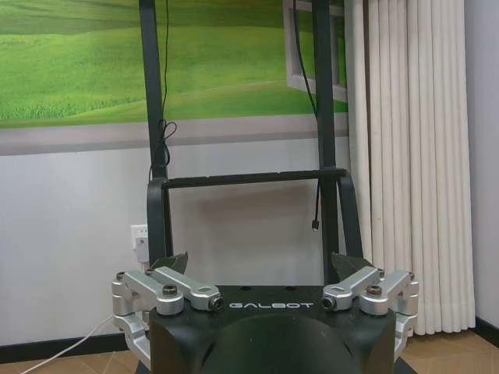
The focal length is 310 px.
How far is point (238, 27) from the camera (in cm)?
100.0
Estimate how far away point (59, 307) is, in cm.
101.2
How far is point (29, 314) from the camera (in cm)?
100.4
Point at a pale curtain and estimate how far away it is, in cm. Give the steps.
Location: (409, 156)
Edge pixels: (352, 169), (468, 164)
Span in pixels = √((468 - 352)² + (169 - 164)²) = 116 px
True span ≈ 37.3 cm
Distance = focal length · true span / span in pixels = 310 · 37.3 / 116 = 99.7 cm
